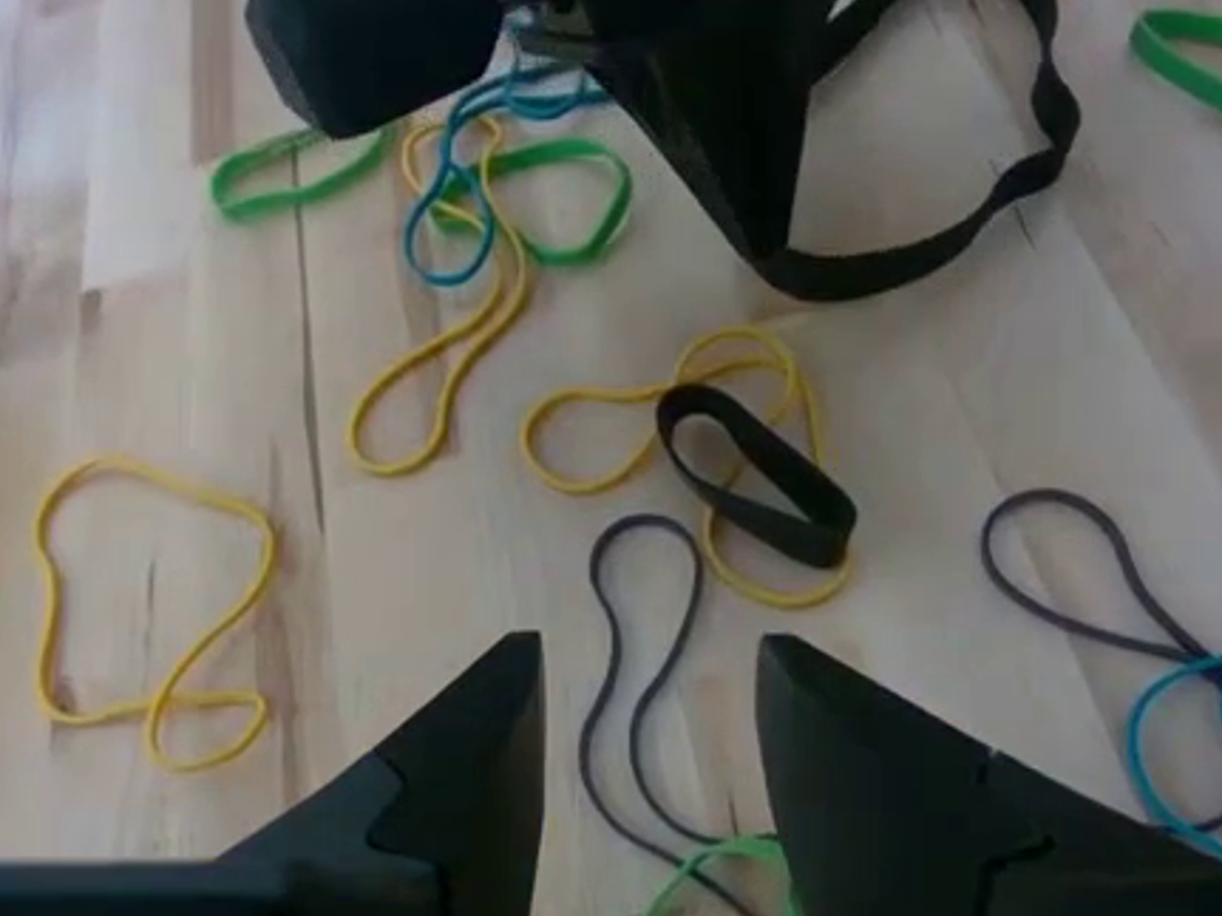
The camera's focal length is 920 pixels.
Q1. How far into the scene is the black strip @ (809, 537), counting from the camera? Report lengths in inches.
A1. 8.3 in.

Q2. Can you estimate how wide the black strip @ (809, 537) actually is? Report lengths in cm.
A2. 2.4 cm.

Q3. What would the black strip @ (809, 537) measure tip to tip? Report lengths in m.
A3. 0.061 m.

